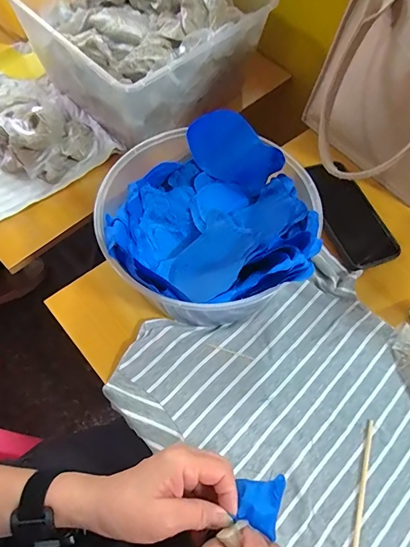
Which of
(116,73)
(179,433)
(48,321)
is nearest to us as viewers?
(179,433)

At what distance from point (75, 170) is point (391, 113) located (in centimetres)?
44.2

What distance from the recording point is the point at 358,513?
1.151 feet

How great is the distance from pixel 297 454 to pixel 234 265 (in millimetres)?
206

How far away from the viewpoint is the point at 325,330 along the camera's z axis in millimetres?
444

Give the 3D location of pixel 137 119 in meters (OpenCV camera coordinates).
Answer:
(-0.095, -0.213, 0.562)

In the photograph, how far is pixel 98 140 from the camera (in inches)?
25.12

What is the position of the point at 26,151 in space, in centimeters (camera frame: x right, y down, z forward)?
(-26.4, -17.7, 58.7)

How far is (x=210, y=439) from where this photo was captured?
38.0 cm

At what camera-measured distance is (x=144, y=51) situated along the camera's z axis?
0.566m

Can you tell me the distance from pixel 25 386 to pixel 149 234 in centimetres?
72.3

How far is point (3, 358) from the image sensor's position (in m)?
0.969

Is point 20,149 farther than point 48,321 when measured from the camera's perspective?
No

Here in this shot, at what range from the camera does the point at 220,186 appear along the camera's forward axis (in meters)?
0.470

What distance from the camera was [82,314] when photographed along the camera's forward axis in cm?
44.9

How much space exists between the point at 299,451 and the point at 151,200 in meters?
0.324

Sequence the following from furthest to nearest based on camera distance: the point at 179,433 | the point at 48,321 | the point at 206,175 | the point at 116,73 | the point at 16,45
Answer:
the point at 48,321 > the point at 16,45 > the point at 116,73 > the point at 206,175 > the point at 179,433

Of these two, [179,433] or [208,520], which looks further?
[179,433]

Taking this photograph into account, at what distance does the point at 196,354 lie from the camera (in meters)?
0.421

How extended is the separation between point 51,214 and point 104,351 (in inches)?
10.49

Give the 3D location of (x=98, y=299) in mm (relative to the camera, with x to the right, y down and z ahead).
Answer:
(-127, 32, 455)

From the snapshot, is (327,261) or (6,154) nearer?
(327,261)

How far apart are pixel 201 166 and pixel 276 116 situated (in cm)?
27.9
